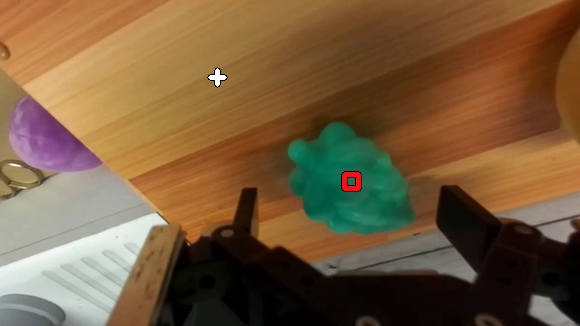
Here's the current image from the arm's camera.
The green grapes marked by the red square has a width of 4.0 centimetres.
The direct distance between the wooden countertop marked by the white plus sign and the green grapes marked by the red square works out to 6.8 centimetres.
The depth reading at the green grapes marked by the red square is 12.4 centimetres.
